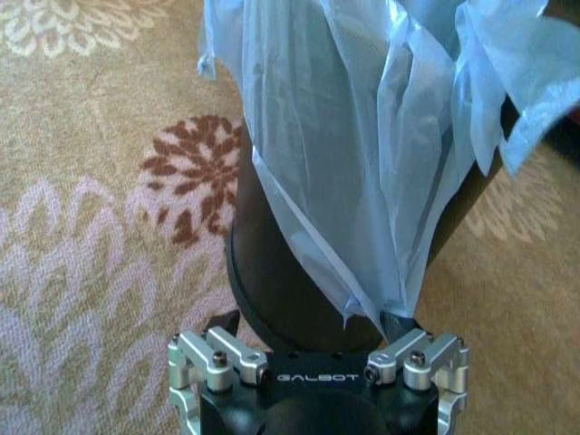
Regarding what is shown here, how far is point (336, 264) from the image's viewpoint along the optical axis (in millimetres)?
189

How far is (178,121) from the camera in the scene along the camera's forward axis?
47.1 centimetres

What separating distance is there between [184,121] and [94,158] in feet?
0.441

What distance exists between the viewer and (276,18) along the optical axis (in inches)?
5.96

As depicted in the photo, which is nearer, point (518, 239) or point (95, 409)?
point (95, 409)

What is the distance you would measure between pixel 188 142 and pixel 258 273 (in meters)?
0.246

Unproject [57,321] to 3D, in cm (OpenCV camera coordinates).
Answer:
(-23.0, 7.0, 28.6)

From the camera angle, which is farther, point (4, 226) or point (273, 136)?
point (4, 226)

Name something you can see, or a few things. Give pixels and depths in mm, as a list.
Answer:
- half-covered trash bin [290,299]: 272 mm

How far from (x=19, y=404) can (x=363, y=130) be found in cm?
32.3

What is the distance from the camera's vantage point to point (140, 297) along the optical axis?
12.46 inches

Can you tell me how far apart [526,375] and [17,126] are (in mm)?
712

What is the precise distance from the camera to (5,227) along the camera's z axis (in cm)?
32.0

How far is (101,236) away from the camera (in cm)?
33.9

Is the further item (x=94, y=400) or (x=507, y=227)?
(x=507, y=227)

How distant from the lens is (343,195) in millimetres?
174

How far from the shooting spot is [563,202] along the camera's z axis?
57.9cm

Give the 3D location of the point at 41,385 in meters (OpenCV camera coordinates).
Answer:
(-0.222, 0.106, 0.259)
